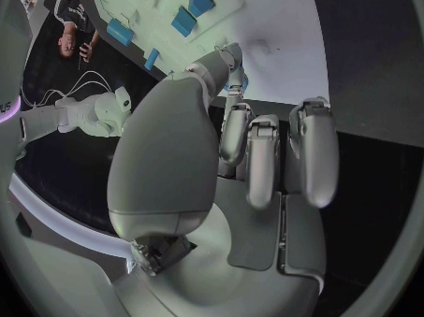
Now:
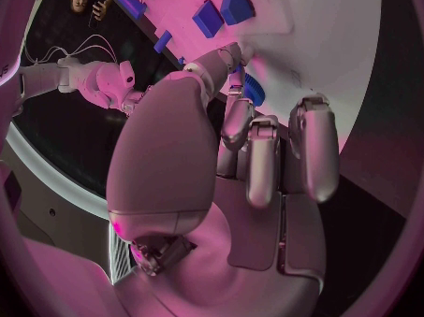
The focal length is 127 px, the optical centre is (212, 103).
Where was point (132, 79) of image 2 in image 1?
[128, 102]
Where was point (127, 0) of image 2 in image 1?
[116, 30]
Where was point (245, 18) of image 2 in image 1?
[208, 9]
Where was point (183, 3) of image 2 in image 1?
[163, 17]
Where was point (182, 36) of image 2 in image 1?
[167, 49]
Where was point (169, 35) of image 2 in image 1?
[156, 51]
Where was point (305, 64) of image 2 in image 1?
[265, 29]
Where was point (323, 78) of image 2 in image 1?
[282, 33]
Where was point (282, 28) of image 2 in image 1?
[235, 6]
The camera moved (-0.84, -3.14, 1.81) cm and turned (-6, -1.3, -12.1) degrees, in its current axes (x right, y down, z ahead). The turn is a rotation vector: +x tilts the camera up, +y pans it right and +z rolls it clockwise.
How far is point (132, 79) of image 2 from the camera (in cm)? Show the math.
In image 1: (128, 102)
Lens distortion: too large to triangulate
Depth by eye ≈ 28.6 cm
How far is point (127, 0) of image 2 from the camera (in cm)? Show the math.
In image 1: (116, 30)
Lens distortion: too large to triangulate
Depth by eye ≈ 19.0 cm
